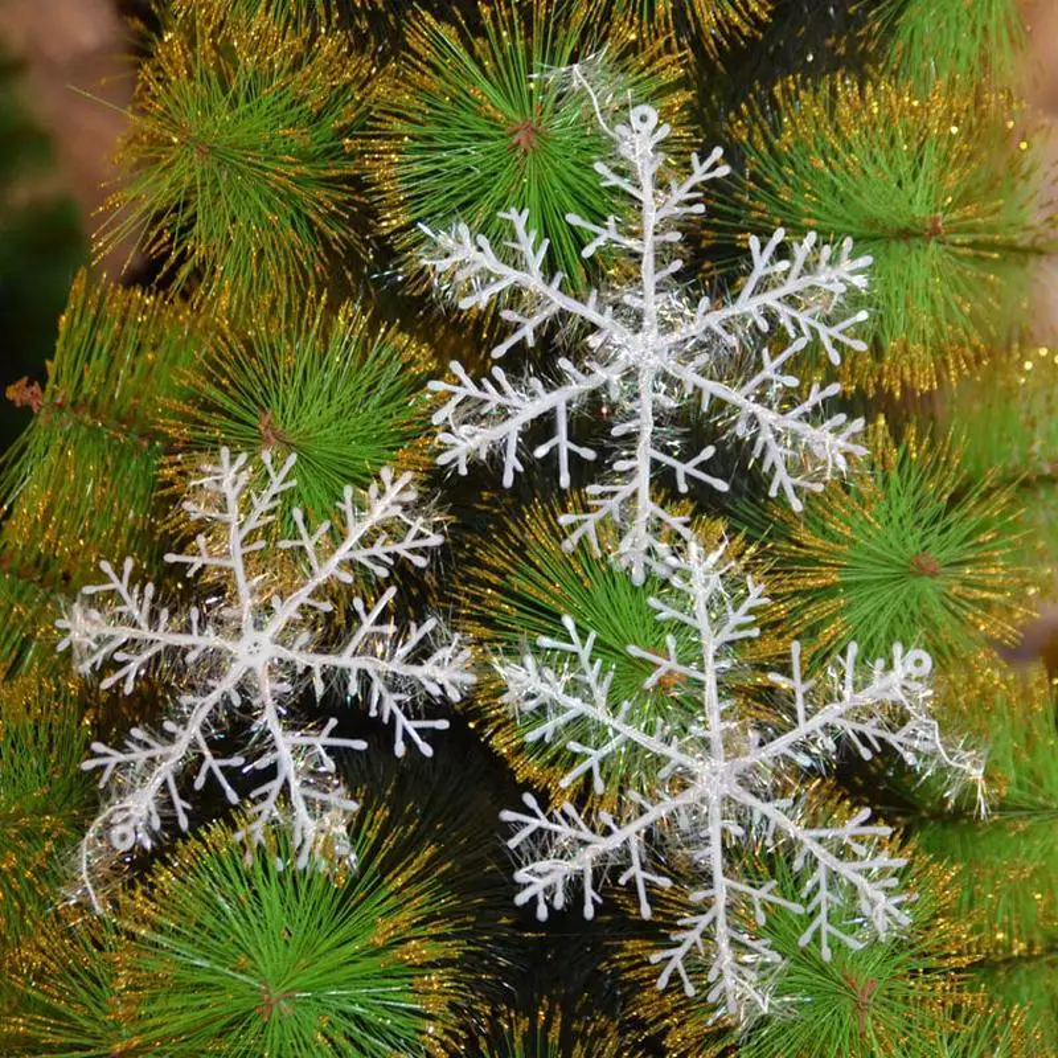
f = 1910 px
the large snowflake ornament located at <655, 349> distance from lens: 0.438 m
pixel <406, 142> observed depth: 0.454 m
distance from the large snowflake ornament located at <655, 349> to pixel <839, 372>: 0.063 m
pixel <349, 568> depth value: 0.461 m
estimated depth of pixel <839, 372>: 0.478 m
pixel <854, 266> camera range: 0.437 m
